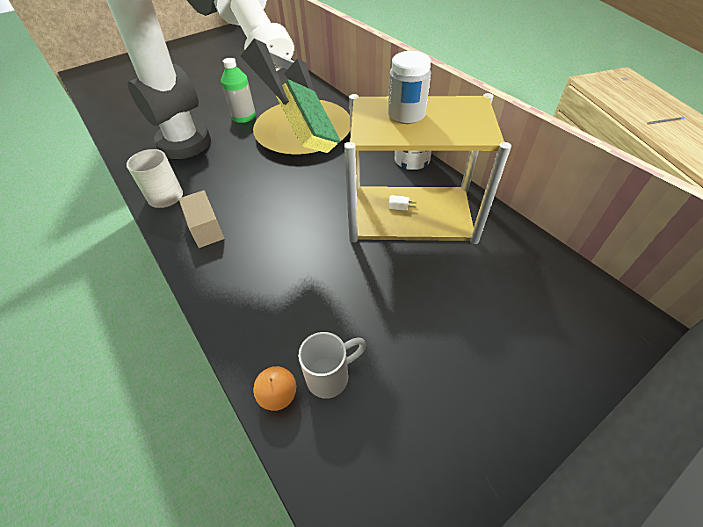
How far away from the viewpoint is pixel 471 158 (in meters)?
0.791

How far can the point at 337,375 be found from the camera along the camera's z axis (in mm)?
534

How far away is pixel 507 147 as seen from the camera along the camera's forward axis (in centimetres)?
59.6

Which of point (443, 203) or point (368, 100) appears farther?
point (443, 203)

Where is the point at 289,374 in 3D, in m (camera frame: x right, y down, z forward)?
(-0.090, 0.162, 0.564)

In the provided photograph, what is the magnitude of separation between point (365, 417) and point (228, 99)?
2.890 feet

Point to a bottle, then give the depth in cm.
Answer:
(237,92), 100.6 cm

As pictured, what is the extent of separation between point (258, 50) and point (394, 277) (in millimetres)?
425

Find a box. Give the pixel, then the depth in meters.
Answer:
(200, 219), 0.753 meters

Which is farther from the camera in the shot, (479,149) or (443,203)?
(443,203)

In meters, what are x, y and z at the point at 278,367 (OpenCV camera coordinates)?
(-0.108, 0.153, 0.568)

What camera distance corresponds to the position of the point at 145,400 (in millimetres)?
1271

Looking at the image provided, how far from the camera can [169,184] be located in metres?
0.836

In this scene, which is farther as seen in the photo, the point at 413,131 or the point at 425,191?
the point at 425,191

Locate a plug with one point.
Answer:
(400, 203)

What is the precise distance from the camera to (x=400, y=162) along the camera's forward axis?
35.88 inches

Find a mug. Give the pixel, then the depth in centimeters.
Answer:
(156, 179), 81.0 centimeters

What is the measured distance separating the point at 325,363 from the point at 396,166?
1.722 feet

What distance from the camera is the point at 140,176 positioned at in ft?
2.605

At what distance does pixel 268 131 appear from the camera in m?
1.024

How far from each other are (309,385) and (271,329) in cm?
13.9
